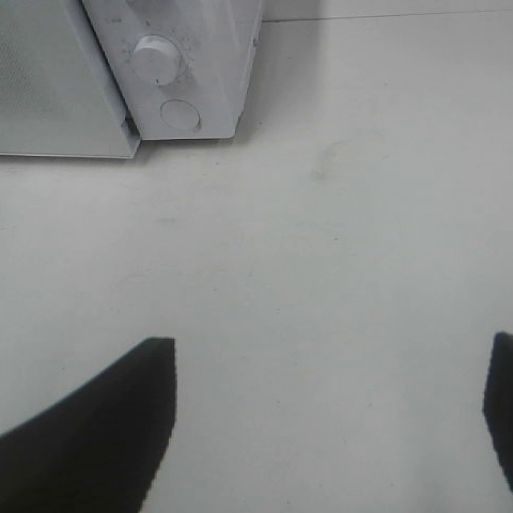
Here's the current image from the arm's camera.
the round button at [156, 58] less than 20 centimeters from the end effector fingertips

no

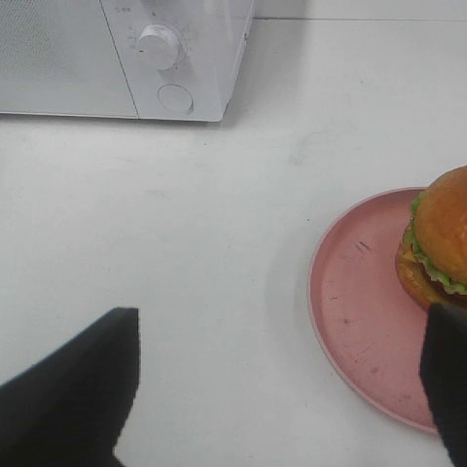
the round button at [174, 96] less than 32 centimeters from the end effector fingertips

no

